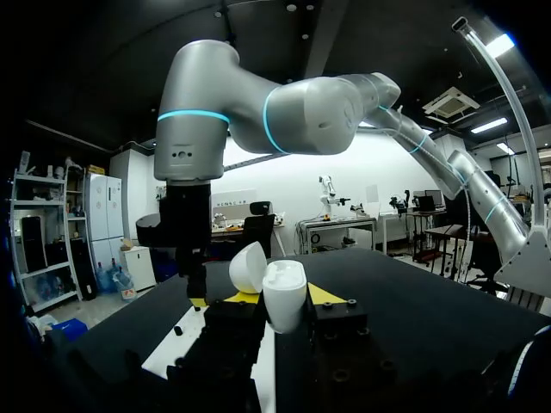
point (349, 186) or point (193, 124) farther away	point (349, 186)
lens-to-point (274, 194) distance (feet)	10.0
depth reading for point (289, 204) (feet)	9.9
